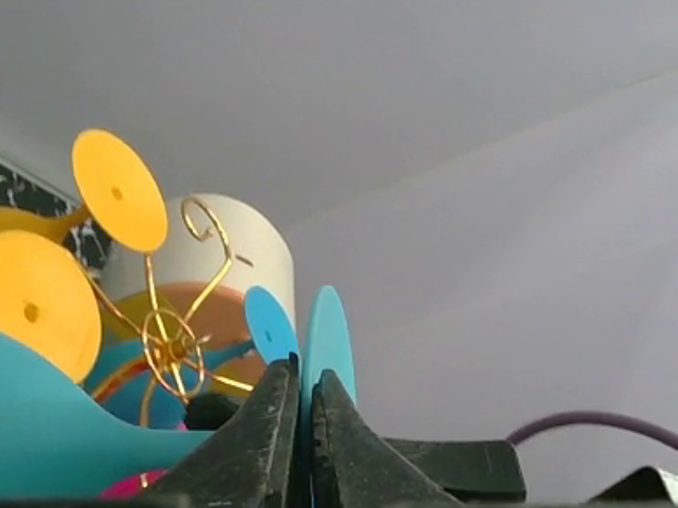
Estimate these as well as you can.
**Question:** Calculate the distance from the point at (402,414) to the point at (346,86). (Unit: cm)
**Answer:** Just about 43.8 cm.

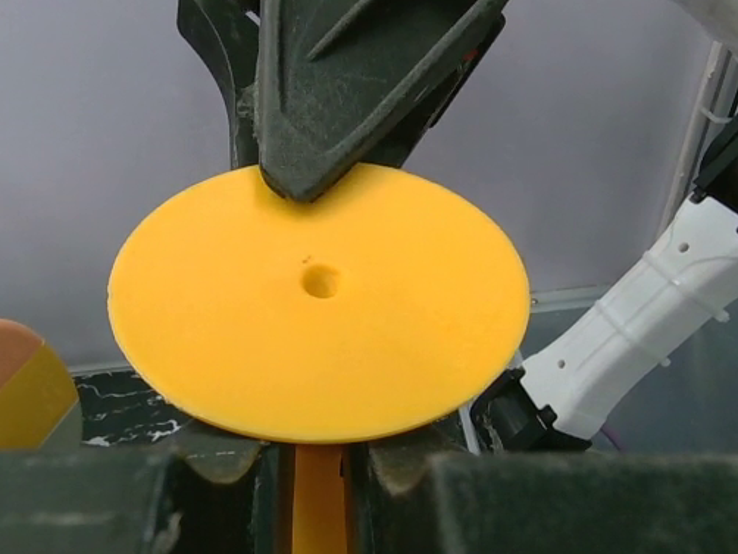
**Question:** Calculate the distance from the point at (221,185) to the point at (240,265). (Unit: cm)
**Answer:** Just about 2.4 cm.

